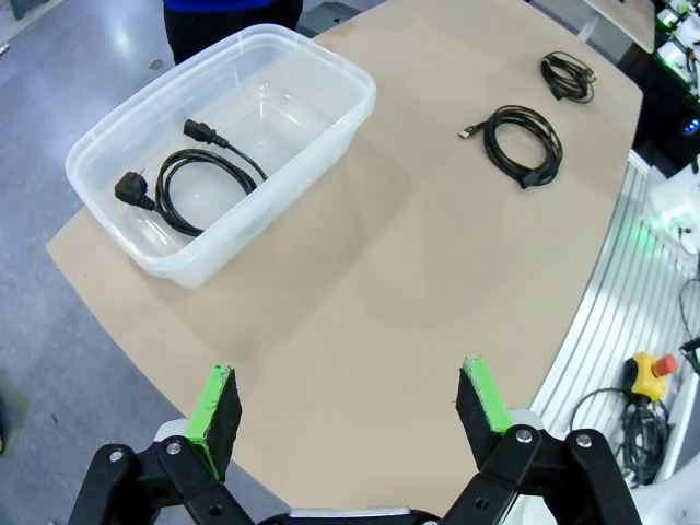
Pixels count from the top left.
Operator: Based on this photo, what's the distance between the bin at [318, 143] and pixel [162, 39]? Report lengths in cm.
Robot: 209.6cm.
Operator: Based on this photo, what's the distance between pixel [69, 80] and pixel [182, 98]? Report lengths in cm.
Robot: 196.4cm.
Operator: Based on this photo, what's the distance between pixel [658, 340] and pixel [482, 61]? Report lengths in cm.
Robot: 70.0cm.
Operator: Based on this photo, what's the distance between pixel [646, 158] and pixel [91, 300]? Report lengths in cm.
Robot: 275.1cm.
Operator: How far is the bin at [318, 143] from where the picture was taken? Report lengths in cm.
Robot: 38.5cm.
Operator: What's the z-distance of pixel [646, 158] from the camera? Report lengths in cm.
Robot: 191.4cm.
Operator: Report the depth value at pixel [482, 61]. Report lengths in cm.
Robot: 66.7cm.
